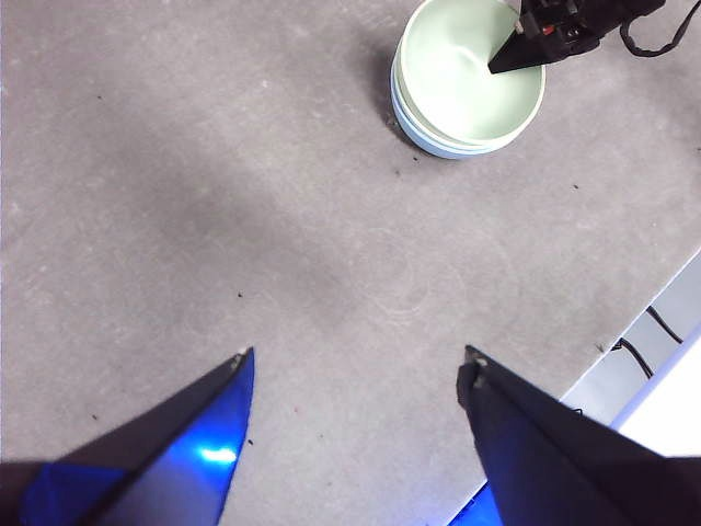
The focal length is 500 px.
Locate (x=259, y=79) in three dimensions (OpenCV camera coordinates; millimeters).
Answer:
(-101, -188, 509)

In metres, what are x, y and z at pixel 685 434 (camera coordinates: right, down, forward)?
(0.293, 0.153, 0.448)

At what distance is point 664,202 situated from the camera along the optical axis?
1.694 feet

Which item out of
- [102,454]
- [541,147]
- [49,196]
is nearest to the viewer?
[102,454]

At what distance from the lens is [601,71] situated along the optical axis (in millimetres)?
558

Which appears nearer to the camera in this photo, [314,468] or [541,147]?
[314,468]

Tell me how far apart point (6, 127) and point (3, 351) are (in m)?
0.210

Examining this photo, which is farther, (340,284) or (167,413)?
(340,284)

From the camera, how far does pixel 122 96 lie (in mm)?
486

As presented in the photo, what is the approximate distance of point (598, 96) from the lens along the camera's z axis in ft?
1.797

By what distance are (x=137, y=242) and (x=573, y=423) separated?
43.5cm

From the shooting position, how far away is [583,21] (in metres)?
0.395

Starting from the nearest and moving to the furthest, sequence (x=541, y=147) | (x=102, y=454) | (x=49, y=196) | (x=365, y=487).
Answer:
(x=102, y=454)
(x=365, y=487)
(x=49, y=196)
(x=541, y=147)

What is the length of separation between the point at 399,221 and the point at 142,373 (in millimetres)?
261

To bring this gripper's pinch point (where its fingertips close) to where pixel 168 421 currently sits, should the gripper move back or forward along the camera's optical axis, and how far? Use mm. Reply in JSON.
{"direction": "back", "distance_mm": 55}

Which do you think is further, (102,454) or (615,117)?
(615,117)

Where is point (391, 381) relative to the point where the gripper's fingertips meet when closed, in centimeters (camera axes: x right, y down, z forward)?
(2.9, 7.6, 29.8)

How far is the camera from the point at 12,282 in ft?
1.392

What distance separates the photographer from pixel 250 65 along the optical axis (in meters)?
0.513

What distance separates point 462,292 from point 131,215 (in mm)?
310

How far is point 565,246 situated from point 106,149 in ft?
1.470

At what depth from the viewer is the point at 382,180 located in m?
0.488

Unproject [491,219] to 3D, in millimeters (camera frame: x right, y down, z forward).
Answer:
(130, -43, 488)

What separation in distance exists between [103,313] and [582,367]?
423 millimetres

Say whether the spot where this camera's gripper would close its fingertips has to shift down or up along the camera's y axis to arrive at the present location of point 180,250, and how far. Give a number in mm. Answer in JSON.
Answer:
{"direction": "up", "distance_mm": 39}

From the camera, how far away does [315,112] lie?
0.504 metres

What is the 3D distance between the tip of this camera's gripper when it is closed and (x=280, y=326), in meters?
0.311
